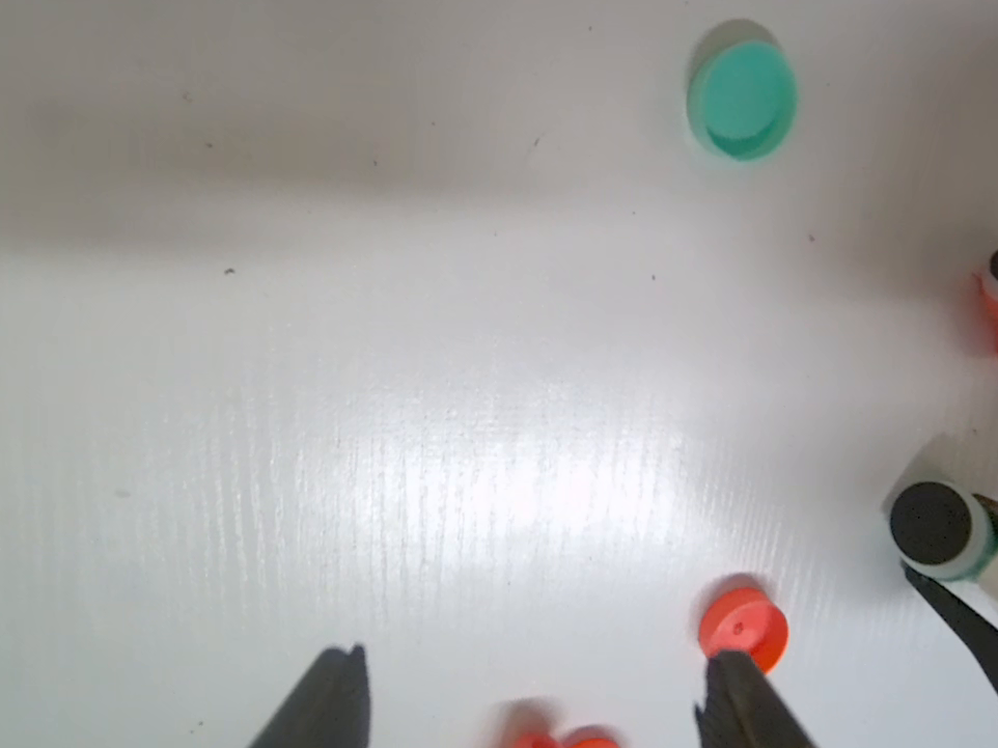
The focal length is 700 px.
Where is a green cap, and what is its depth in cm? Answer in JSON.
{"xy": [743, 89], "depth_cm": 17.2}
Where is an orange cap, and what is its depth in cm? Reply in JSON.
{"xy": [743, 620], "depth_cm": 21.1}
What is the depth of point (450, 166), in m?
0.16
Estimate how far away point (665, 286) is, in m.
0.18
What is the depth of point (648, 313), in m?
0.18
